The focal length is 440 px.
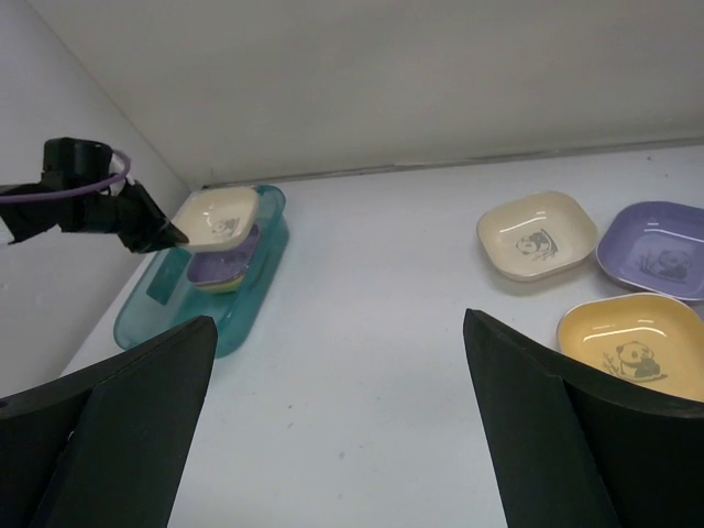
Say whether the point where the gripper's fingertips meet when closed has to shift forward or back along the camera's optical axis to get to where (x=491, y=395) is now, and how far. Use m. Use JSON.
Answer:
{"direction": "back", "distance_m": 0.028}

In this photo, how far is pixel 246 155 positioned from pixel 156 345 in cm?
94.9

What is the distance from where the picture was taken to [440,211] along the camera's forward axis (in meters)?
0.739

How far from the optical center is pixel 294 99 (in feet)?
2.728

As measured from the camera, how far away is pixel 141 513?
9.7cm

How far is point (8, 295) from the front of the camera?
2.594 ft

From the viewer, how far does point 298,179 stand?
968 millimetres

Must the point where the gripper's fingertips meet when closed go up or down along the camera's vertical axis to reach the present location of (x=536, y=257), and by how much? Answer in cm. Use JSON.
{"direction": "up", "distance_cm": 3.2}

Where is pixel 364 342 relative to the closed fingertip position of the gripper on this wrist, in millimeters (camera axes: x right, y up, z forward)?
(20, -89, 476)

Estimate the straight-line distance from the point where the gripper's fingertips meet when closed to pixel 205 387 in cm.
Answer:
4.8

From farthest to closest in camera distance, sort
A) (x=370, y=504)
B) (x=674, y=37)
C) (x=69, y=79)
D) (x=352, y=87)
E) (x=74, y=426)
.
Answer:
(x=69, y=79)
(x=352, y=87)
(x=674, y=37)
(x=370, y=504)
(x=74, y=426)

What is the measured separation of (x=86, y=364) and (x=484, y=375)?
0.901 m

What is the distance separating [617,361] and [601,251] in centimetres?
14.3

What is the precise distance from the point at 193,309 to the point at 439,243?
46.5 cm

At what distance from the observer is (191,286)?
85.1 cm

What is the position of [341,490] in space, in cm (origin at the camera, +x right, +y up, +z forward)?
(-1.5, -26.0, 50.5)

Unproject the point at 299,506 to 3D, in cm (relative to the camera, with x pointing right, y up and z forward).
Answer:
(-6.4, -28.3, 51.0)

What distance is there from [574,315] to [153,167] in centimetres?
99.5

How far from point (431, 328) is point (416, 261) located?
0.420 ft

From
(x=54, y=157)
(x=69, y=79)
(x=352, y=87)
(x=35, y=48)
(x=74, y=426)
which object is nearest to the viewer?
(x=74, y=426)

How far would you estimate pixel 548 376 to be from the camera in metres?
0.086

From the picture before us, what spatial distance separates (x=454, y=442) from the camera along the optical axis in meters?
0.493

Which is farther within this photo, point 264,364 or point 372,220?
point 372,220

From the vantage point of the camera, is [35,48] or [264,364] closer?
[264,364]

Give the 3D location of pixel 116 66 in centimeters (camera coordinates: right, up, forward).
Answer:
(-49.5, 41.7, 89.4)

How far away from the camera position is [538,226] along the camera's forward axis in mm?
643

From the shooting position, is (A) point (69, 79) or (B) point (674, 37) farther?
(A) point (69, 79)
